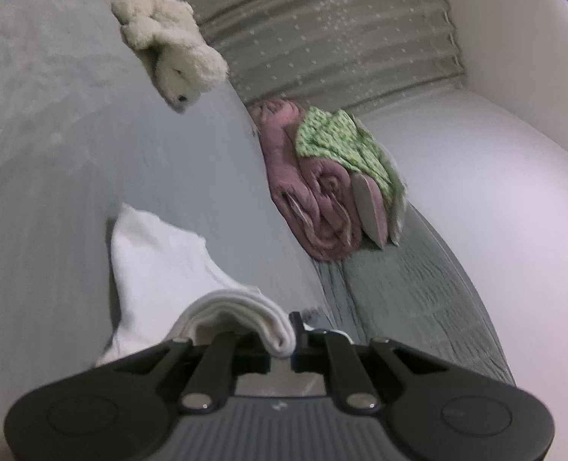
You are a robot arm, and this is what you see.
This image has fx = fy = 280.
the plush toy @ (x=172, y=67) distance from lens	37.4 centimetres
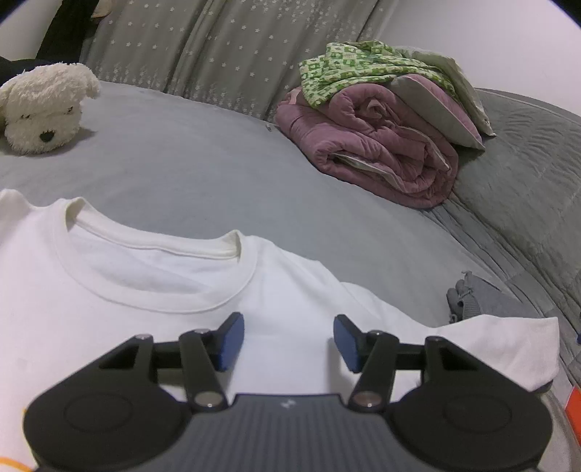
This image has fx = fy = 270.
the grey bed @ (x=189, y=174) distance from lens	30.6 centimetres
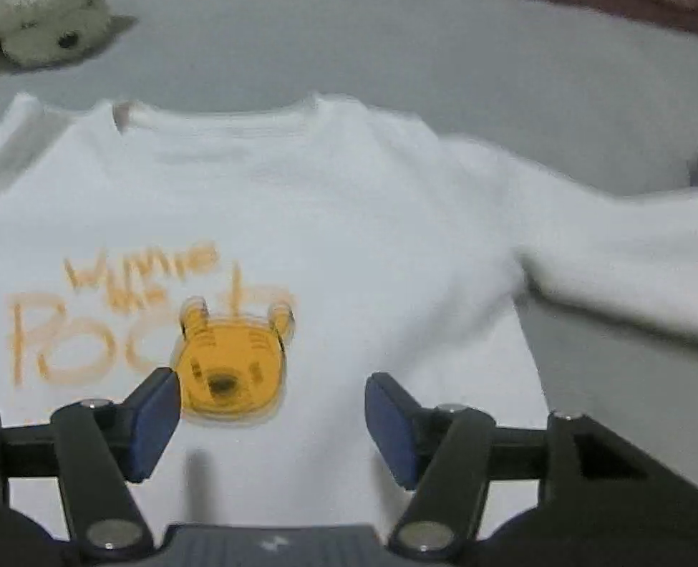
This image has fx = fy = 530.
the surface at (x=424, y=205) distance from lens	27.0 centimetres
